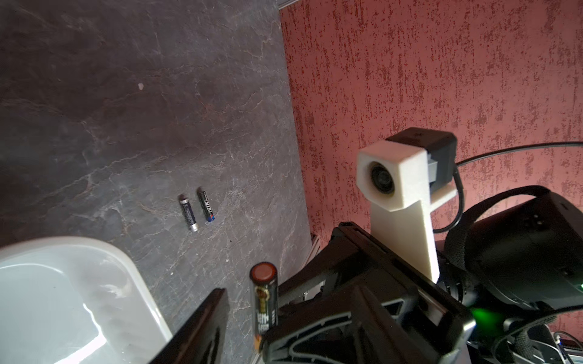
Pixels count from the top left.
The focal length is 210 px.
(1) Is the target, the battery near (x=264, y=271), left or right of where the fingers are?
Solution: left
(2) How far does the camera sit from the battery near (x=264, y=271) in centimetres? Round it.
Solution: 10 centimeters
